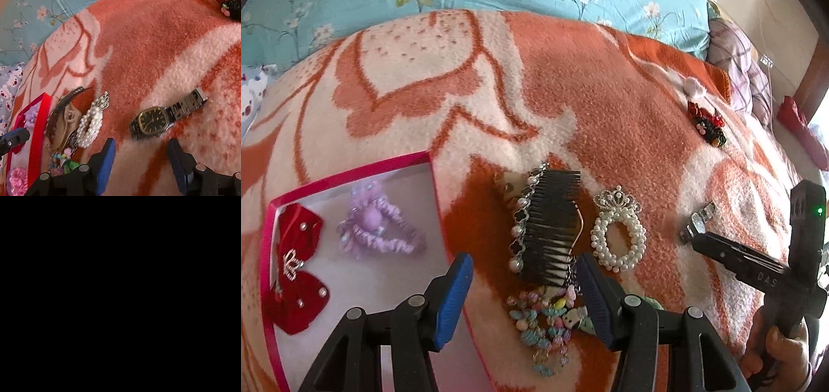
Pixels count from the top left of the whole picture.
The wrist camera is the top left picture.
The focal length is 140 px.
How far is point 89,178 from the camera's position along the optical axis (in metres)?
0.072

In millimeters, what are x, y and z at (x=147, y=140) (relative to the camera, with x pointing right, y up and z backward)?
(26, -42, -129)

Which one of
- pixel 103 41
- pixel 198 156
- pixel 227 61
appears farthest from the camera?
pixel 103 41

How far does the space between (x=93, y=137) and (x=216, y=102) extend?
0.496 feet

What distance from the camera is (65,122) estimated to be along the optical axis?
0.225m

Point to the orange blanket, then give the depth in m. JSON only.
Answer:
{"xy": [239, 86], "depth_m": 0.093}

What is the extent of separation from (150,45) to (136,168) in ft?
0.580

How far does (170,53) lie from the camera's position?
0.548 ft

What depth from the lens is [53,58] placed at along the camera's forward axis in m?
0.447

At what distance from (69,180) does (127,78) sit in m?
0.159

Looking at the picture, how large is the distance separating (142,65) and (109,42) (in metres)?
0.151

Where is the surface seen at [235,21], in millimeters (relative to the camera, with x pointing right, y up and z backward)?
(155, 113, -122)

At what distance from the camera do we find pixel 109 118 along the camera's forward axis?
18.3cm

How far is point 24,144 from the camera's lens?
1.024ft

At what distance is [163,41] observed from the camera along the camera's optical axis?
18.9 centimetres

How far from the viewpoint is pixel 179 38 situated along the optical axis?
0.170 meters

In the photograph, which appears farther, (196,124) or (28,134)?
(28,134)

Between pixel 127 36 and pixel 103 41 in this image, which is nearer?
pixel 127 36

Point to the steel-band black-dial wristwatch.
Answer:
[153, 123]
